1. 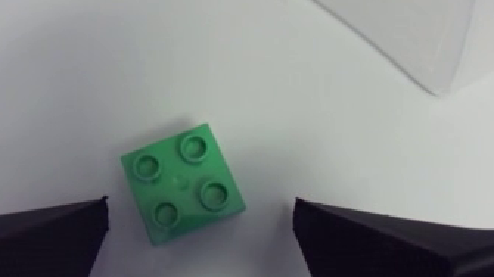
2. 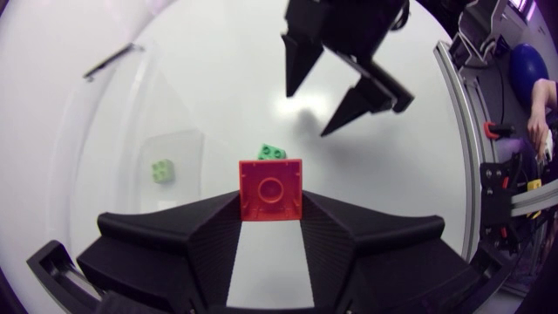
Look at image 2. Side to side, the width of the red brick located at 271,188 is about 1.3 inches.
